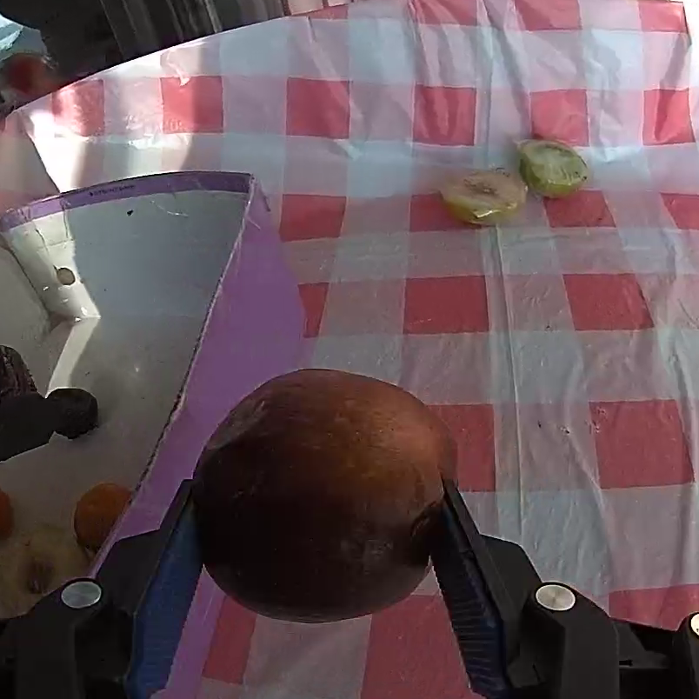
Query: How wide do my fingers need to spread to hold the large dark-red fruit at <320, 480>? Use a full sentence.
Result: Measured across, the large dark-red fruit at <320, 480> comes to 49 millimetres.
